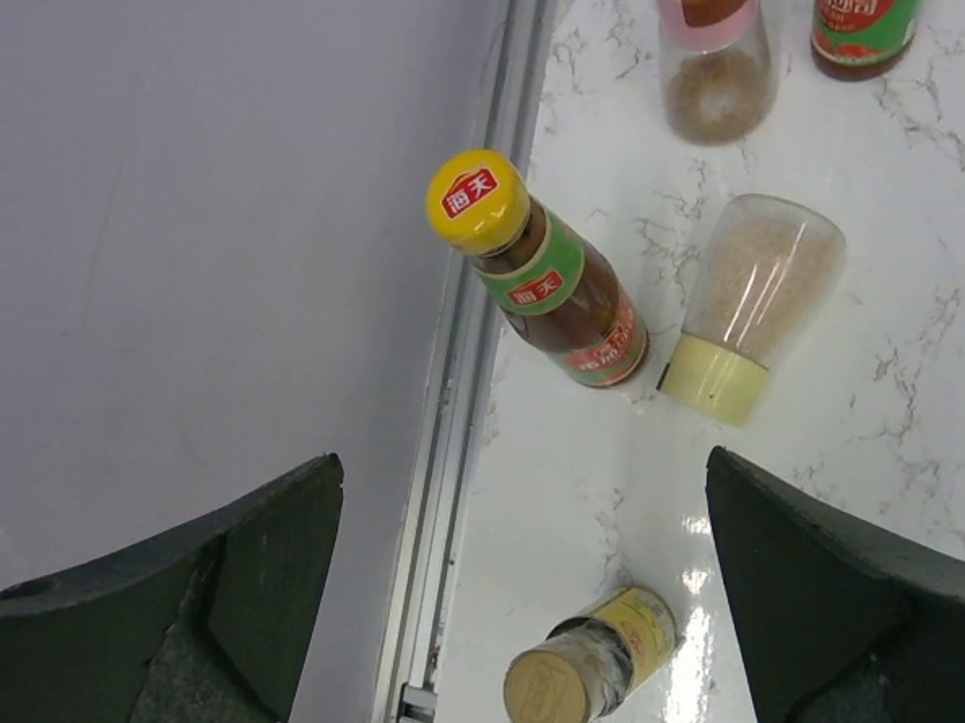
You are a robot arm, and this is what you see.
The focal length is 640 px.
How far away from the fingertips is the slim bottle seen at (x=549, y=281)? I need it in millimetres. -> It measures 109 mm.
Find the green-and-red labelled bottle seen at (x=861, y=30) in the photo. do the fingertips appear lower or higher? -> In the photo, the fingertips appear lower than the green-and-red labelled bottle seen at (x=861, y=30).
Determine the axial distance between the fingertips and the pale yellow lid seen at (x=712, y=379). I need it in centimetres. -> 11.9 cm more.
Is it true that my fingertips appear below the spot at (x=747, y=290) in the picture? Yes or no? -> Yes.
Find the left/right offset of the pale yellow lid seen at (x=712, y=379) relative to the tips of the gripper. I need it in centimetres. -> Just about 9.1 cm to the right.
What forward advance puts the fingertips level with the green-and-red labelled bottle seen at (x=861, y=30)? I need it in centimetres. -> Still 26.3 cm.
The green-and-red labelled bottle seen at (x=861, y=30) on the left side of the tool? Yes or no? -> No.
